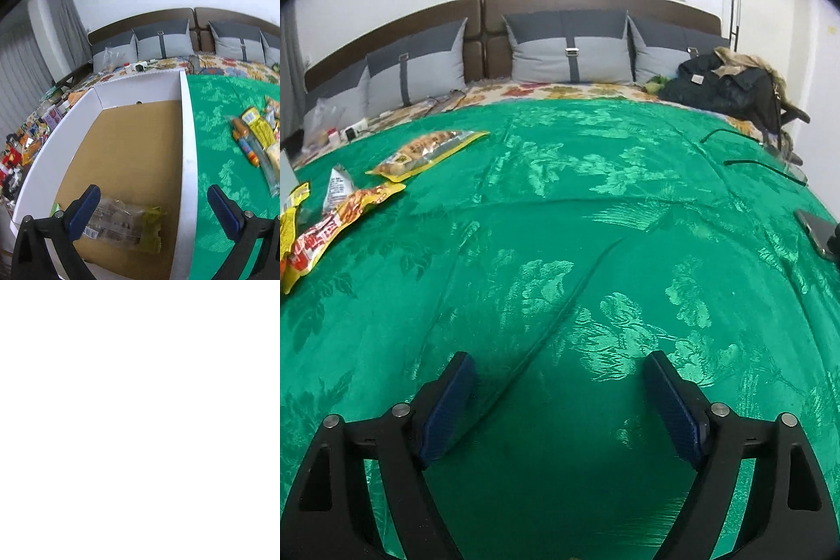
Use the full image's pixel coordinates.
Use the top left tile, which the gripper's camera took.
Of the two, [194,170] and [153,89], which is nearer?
[194,170]

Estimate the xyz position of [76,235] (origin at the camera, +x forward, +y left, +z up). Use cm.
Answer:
(6.1, 4.2, -5.9)

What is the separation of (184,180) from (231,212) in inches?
2.28

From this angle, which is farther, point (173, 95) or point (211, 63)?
point (211, 63)

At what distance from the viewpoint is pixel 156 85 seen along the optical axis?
1.205ft

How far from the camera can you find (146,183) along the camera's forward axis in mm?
230

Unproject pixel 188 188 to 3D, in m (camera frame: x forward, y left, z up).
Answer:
(0.108, -0.043, -0.044)

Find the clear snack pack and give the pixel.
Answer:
[121, 226]

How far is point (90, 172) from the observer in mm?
287

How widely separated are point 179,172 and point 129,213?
11.6 centimetres

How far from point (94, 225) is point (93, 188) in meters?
0.147

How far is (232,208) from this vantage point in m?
0.063

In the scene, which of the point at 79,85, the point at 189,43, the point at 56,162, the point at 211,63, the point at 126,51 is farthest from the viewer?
the point at 79,85

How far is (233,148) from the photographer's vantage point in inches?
8.88

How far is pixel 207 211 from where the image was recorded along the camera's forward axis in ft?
0.549

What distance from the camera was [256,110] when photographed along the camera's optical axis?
215 mm

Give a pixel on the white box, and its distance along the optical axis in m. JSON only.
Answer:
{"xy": [189, 151], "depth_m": 0.136}

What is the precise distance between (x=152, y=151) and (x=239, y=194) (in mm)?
193

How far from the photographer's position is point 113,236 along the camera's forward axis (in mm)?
171
